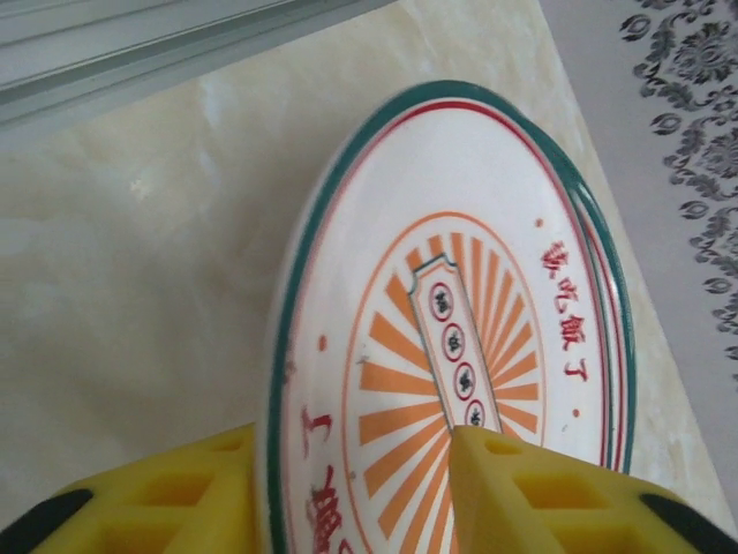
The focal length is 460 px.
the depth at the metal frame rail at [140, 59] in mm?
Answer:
128
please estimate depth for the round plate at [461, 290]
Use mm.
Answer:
148
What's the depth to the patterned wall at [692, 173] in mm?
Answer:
278
